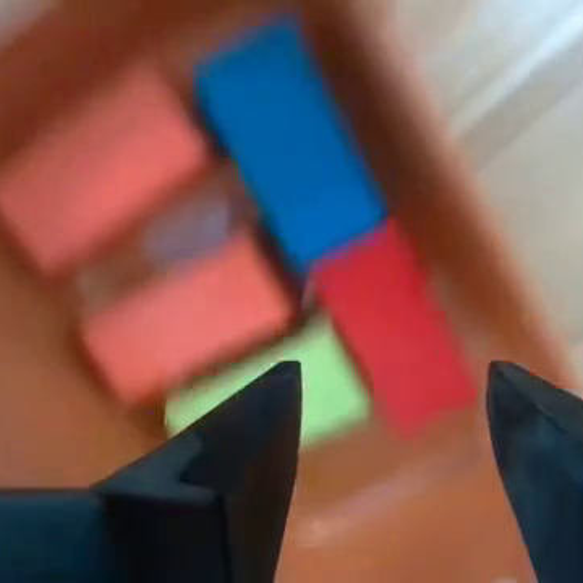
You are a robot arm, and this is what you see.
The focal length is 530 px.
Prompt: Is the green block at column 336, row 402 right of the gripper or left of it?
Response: From what I can see, left.

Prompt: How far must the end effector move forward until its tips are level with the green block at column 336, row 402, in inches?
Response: 2.2 in along the approach axis.

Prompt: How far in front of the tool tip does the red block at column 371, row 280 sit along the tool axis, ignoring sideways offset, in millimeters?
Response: Roughly 55 mm.

